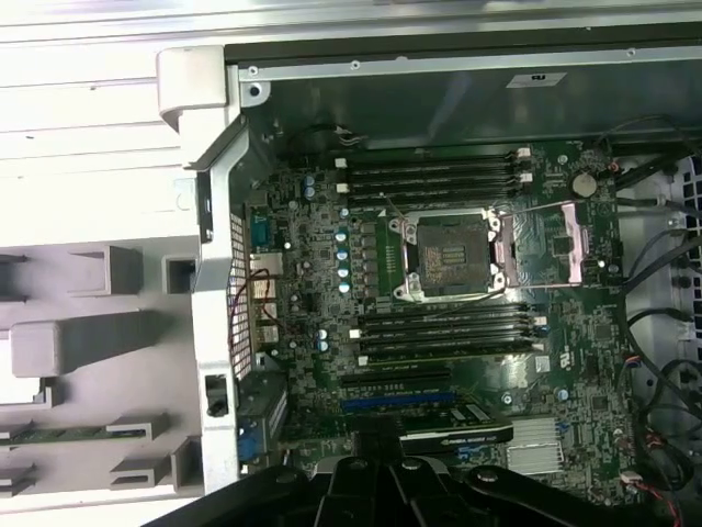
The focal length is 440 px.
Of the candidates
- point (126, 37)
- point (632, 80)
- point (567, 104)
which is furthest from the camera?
point (126, 37)

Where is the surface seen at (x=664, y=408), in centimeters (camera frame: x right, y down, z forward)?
(26.3, 11.8, 36.0)

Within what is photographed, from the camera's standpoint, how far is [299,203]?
1.182 ft

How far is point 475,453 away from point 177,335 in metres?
0.266

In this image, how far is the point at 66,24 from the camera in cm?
37.8

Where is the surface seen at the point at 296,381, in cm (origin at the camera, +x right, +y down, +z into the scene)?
(-4.4, 9.2, 35.4)

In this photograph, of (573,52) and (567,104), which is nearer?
(573,52)

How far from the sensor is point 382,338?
13.93 inches

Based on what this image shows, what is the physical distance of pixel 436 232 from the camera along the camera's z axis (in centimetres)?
35.8

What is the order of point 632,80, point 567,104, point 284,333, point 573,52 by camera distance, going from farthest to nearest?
point 284,333
point 567,104
point 632,80
point 573,52

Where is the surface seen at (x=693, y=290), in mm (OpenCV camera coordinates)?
(295, 18, 369)

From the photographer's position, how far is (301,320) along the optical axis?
35.5 centimetres

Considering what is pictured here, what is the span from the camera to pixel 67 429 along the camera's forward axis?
13.95 inches

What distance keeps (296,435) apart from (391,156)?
229mm

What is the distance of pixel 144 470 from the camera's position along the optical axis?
1.110ft

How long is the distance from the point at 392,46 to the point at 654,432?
0.366 m

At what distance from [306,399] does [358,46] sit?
0.261 meters

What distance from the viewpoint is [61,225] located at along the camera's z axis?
0.372m

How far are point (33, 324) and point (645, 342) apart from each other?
0.452 metres

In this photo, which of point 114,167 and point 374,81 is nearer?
point 374,81

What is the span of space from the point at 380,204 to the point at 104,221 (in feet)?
0.780

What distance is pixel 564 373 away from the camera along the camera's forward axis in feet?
1.177
